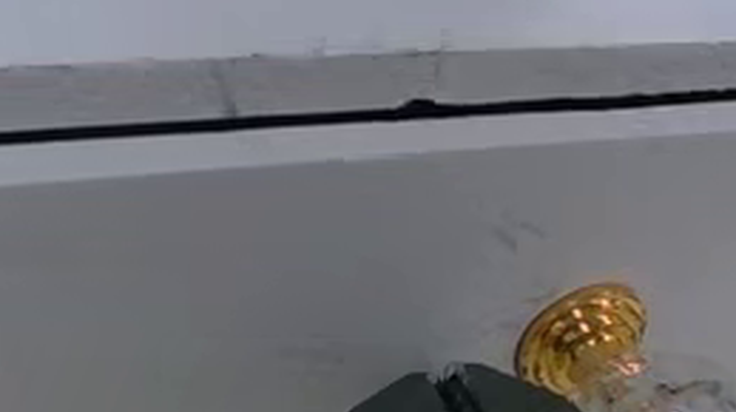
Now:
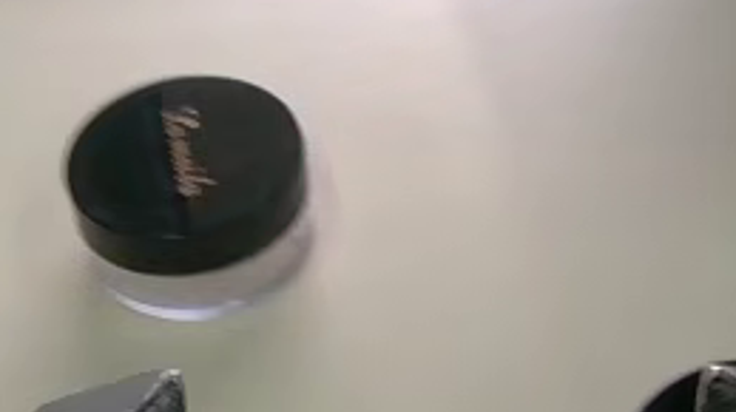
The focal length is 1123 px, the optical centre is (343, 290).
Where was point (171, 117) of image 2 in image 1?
out of view
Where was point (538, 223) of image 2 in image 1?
out of view
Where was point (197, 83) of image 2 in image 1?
out of view
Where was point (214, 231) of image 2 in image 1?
out of view
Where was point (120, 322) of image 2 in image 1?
out of view
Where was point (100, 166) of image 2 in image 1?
out of view
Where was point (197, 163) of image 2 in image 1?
out of view
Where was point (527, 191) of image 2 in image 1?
out of view
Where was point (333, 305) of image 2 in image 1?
out of view
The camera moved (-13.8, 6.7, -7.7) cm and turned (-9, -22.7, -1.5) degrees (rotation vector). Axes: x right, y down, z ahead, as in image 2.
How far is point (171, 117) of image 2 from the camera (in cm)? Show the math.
Match in image 1: out of view, so can't triangulate
Depth ≈ 24.2 cm
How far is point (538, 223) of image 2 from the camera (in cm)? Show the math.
Match in image 1: out of view, so can't triangulate
Depth ≈ 24.9 cm
